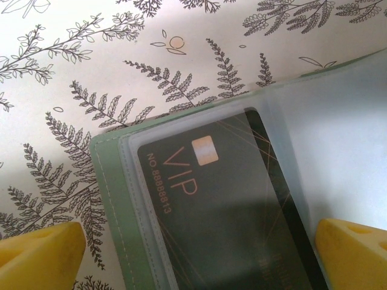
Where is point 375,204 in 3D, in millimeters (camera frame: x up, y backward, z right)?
(-24, -97, 74)

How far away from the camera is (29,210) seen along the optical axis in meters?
0.106

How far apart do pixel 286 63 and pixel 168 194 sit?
0.085 metres

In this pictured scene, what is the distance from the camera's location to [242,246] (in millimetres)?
96

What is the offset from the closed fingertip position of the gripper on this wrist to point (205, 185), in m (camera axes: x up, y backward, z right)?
(0.017, -0.007, 0.003)

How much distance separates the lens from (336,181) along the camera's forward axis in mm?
100

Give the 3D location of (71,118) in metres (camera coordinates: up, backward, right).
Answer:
(0.013, -0.114, -0.061)

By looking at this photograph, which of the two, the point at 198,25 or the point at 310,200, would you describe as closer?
the point at 310,200

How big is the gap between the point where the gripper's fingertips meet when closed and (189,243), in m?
0.009

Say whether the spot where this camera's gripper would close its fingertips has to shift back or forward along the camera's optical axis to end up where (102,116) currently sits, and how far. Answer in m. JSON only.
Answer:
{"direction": "forward", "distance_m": 0.020}

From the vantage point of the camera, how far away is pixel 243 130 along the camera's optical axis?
0.345 ft

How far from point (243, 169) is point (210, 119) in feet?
0.087

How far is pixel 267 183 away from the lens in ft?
0.331

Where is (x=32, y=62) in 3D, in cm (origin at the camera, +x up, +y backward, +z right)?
(4.3, -12.1, -8.4)

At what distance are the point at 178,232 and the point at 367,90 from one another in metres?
0.108

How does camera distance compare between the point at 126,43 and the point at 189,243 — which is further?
the point at 126,43

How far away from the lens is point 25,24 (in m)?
0.125

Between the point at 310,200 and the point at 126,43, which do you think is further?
the point at 126,43

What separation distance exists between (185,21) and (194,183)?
3.32 inches

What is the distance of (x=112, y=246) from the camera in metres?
0.102

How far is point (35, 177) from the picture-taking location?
10.9cm

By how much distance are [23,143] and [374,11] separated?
18.9 cm

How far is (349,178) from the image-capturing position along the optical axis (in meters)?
0.100

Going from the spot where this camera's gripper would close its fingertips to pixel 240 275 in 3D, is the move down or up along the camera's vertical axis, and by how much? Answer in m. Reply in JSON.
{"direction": "down", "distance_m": 0.018}

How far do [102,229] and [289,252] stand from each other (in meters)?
0.080
